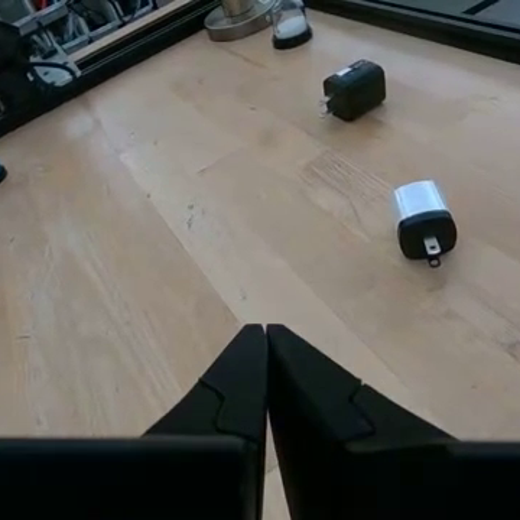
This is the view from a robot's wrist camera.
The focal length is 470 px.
Operator: Scanning the photo bottom row first and moving up, which gets encountered earlier, the black plug @ 356,90 or the white plug @ 425,221?
Robot: the white plug
Operator: If the robot kept only the left half of the image, would the black plug @ 356,90 still be visible?
Robot: no
Operator: With y growing downward, would a filter keeping objects whose y is greater than the y of the white plug @ 425,221 keep the black plug @ 356,90?
Robot: no
